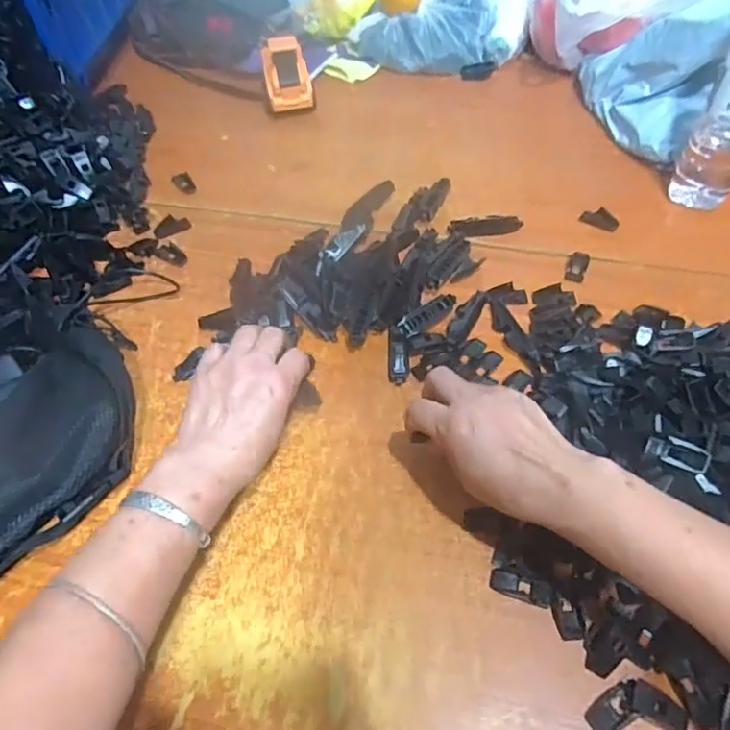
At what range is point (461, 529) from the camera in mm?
424

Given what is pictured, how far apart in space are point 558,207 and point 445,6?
40.3 centimetres

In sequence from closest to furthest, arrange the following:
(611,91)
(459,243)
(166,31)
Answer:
(459,243) < (611,91) < (166,31)

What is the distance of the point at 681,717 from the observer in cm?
34.8

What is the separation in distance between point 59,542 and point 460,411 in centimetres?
32.9

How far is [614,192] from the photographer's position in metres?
0.641

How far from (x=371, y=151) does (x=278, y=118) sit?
155mm

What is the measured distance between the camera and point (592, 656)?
37.0 cm

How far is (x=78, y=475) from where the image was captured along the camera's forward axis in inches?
16.85

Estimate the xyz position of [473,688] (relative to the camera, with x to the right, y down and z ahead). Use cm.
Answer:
(7.2, 21.5, 36.4)

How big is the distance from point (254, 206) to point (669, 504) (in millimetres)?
546

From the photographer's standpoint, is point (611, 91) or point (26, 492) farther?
point (611, 91)

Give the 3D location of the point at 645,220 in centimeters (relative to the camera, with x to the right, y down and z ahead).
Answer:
(31.3, -16.1, 61.1)

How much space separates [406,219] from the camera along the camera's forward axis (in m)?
0.625

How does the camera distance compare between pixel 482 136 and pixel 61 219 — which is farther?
pixel 482 136

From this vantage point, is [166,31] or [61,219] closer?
[61,219]

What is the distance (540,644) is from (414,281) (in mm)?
328

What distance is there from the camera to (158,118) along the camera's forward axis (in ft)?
2.552

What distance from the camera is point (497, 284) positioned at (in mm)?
573

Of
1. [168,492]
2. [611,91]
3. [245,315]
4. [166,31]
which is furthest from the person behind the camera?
[166,31]

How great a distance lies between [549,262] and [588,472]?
315 mm

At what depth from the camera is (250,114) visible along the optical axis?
0.786 m

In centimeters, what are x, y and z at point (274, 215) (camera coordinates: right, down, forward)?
(-10.9, -18.0, 65.9)
